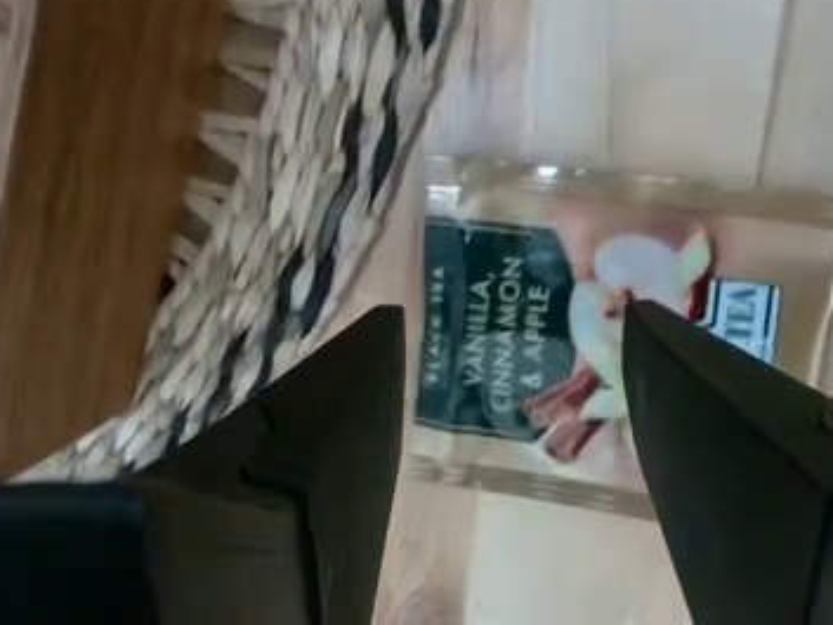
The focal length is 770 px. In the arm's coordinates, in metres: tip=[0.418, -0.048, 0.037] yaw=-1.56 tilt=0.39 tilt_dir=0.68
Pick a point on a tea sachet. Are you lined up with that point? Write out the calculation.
Tea sachet: pixel (510, 324)
Where the gripper would land: (550, 301)
Error right in the image ≈ -0.007 m
Error up in the image ≈ -0.005 m
Image right, in the arm's axes = (cos(yaw), sin(yaw)) = (cos(-1.56), sin(-1.56)) = (0.011, -1.000)
Image up, in the arm's axes = (-sin(yaw), cos(yaw)) = (1.000, 0.011)
Move = error right × image right + error up × image up = -0.007 × (0.011, -1.000) + (-0.005) × (1.000, 0.011) = (-0.005, 0.007) m
Goal = tip + move = (0.418, -0.048) + (-0.005, 0.007) = (0.413, -0.041) m
Distance to move = √((-0.005)² + 0.007²) = 0.009 m
Lined up (within 0.02 m)? 0.009 < 0.02, so yes
